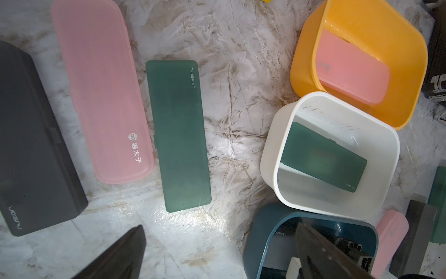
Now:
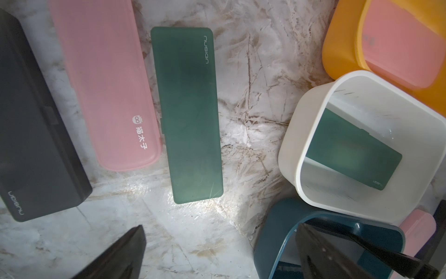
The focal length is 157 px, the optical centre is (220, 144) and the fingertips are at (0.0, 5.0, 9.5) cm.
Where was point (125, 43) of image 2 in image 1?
[123, 72]
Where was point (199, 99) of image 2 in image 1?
[188, 118]
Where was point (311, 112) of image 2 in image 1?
[282, 126]
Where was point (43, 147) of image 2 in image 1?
[45, 164]
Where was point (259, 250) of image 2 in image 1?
[247, 256]
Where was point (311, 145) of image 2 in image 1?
[284, 153]
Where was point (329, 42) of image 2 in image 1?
[294, 69]
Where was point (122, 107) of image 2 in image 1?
[119, 126]
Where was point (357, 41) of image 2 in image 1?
[312, 70]
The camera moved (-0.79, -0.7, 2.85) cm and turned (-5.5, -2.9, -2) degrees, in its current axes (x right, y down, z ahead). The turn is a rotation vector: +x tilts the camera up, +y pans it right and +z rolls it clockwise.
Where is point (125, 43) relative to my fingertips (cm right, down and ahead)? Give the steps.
Match in image 1: (123, 72)
Lens distortion: small, but non-square pixels can throw off triangulation
Depth ~ 16.8 cm
Right of the camera ~ -10.2 cm
Down from the camera ~ -10.2 cm
From the fingertips = (right, down, depth) - fingertips = (-10.2, -10.2, 16.8) - (0.0, 5.0, 9.5) = (-10.2, -15.2, 7.3) cm
If I closed now, would that point be between the fingertips? no
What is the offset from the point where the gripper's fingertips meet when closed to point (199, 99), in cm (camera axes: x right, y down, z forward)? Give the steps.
Match in image 1: (188, 118)
Lens distortion: small
With the camera's turn undone = (188, 118) rotated by (5.5, 2.9, 2) degrees = (197, 102)
Disparity in y = 102 - 99 = 3 px, too small to triangulate
Depth ~ 18.7 cm
Right of the camera ~ -2.5 cm
Down from the camera ~ -5.1 cm
From the fingertips = (right, down, depth) - fingertips = (-2.5, -5.1, 18.7) - (0.0, 5.0, 9.5) = (-2.5, -10.1, 9.2) cm
If I closed now, would that point be between the fingertips? no
